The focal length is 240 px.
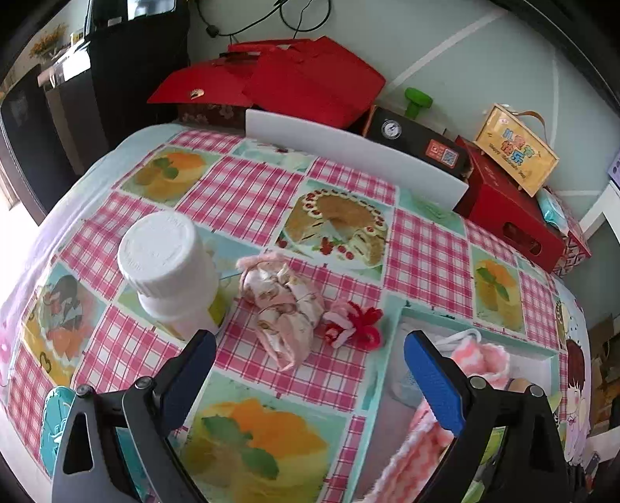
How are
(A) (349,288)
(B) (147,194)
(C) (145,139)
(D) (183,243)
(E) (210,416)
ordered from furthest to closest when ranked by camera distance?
(C) (145,139)
(B) (147,194)
(A) (349,288)
(E) (210,416)
(D) (183,243)

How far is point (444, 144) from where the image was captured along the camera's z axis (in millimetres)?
320

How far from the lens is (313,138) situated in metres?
0.37

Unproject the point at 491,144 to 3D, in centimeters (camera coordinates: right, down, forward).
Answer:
(43.0, -26.5, 41.0)

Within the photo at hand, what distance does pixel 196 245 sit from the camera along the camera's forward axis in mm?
115

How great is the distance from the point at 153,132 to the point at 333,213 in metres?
0.38

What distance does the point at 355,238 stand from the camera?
0.864 feet

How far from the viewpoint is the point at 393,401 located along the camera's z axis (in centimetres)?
16.2

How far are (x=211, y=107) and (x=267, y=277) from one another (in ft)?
1.75

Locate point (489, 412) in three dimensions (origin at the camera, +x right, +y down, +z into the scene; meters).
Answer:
(0.057, 0.050, 0.047)

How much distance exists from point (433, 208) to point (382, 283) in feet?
0.55

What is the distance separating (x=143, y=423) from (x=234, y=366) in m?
0.13

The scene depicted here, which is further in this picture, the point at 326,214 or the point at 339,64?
the point at 339,64

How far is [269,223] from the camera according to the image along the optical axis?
0.845 ft

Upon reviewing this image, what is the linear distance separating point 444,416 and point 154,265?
14.3 centimetres

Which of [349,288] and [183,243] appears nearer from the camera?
[183,243]

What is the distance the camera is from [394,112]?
30.7cm

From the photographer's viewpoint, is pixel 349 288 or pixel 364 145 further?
pixel 364 145

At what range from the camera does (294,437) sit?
0.14 metres

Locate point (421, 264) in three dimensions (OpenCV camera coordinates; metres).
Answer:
(0.129, 0.013, 0.257)

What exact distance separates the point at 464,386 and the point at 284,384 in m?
0.14

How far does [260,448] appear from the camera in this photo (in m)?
0.13

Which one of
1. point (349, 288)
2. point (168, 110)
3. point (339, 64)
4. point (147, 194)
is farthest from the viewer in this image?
point (168, 110)
